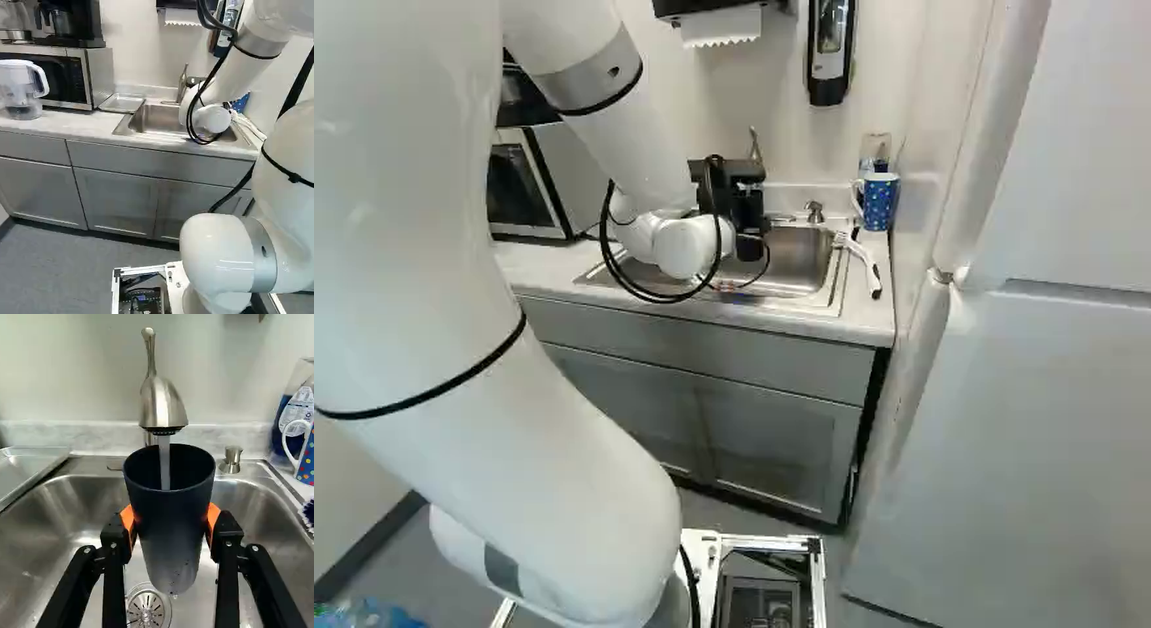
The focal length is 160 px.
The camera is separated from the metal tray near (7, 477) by 16.5 inches.
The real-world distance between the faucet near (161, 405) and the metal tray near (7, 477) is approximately 18.5 inches.
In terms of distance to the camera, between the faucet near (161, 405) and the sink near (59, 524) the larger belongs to the sink.
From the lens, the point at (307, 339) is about 12.5 inches away.
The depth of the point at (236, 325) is 13.1 inches.
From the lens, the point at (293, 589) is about 8.7 inches away.
